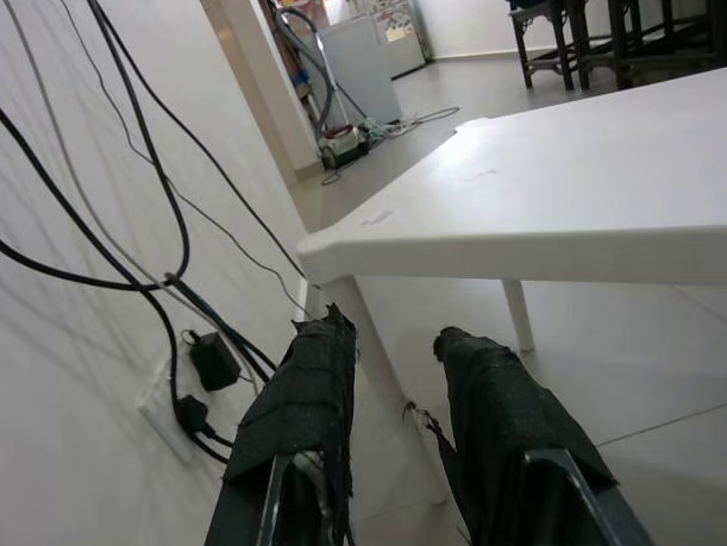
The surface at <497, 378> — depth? About 7.8 centimeters.
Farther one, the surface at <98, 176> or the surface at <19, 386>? It's the surface at <98, 176>.
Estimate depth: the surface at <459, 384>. Roughly 9.0 centimeters from the viewpoint.
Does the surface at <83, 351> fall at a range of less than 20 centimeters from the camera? Nope
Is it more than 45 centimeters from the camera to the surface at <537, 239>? Nope
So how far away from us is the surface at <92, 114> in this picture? I'd say 56.1 centimeters.
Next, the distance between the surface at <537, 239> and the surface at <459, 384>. roughly 24.0 centimeters
